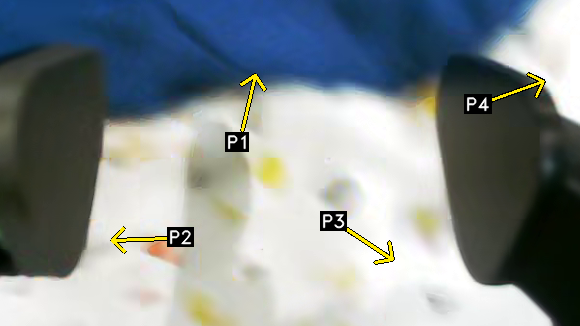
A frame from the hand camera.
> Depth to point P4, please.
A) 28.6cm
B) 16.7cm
B
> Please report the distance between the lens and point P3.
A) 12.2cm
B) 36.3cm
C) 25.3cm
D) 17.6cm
D
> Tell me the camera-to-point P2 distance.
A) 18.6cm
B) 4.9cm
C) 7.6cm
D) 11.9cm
A
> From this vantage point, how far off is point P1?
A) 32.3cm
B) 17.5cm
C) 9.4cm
B
